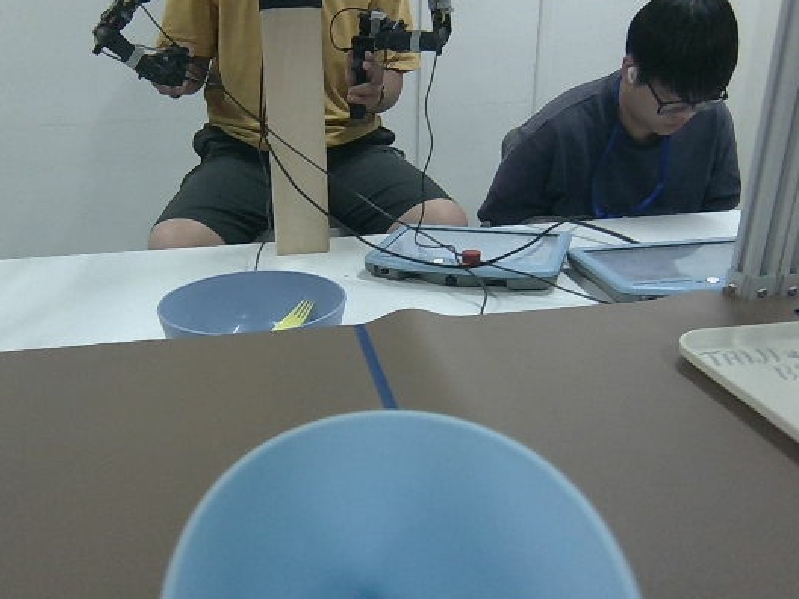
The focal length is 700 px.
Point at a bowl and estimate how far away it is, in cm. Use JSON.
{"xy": [242, 301], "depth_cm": 81.9}
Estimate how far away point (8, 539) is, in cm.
38.4
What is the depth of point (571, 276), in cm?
105.2
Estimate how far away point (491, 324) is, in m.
0.638
